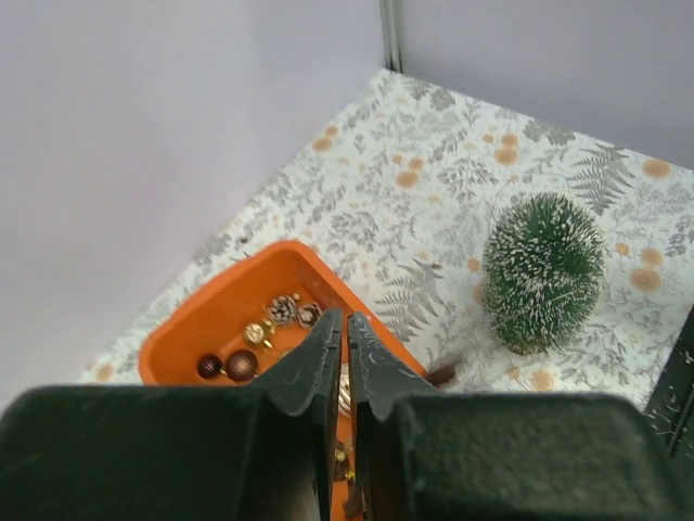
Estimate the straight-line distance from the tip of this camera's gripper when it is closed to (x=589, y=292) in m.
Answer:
0.294

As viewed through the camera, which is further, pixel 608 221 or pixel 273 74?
pixel 273 74

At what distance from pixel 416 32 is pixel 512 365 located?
68.3 cm

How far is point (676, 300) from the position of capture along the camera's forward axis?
585mm

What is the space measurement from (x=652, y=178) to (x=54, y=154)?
873 mm

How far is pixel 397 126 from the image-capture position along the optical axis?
84.9 centimetres

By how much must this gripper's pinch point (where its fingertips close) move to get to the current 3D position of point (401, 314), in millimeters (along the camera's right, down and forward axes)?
(83, 57, 498)

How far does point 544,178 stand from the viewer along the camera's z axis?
2.377 ft

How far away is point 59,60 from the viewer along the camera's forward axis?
0.464 m

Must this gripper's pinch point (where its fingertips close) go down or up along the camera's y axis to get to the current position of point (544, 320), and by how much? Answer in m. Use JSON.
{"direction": "down", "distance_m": 0.033}

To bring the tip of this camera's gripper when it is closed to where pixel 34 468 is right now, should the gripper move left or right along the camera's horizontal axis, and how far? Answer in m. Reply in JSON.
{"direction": "left", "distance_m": 0.021}

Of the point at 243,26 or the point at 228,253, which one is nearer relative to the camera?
the point at 243,26

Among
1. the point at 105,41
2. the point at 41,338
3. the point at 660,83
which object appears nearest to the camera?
the point at 105,41

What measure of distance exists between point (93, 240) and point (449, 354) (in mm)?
532

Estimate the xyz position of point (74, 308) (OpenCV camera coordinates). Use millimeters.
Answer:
(-408, 66, 623)

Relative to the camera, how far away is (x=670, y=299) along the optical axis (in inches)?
23.12

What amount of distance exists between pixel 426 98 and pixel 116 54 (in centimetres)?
58.4

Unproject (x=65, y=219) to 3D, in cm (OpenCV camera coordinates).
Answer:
(-37.3, -5.9, 55.1)

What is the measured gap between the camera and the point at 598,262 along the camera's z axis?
13.11 inches

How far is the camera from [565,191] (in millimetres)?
705

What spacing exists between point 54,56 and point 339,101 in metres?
0.544

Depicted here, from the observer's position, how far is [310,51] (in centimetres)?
75.6

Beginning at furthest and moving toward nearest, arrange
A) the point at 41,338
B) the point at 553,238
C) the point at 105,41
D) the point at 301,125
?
the point at 301,125 > the point at 41,338 > the point at 105,41 > the point at 553,238

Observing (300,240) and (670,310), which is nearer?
(670,310)

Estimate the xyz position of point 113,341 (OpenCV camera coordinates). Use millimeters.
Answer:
(-399, 130, 712)

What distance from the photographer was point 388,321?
0.645 meters

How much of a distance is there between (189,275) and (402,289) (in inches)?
15.03
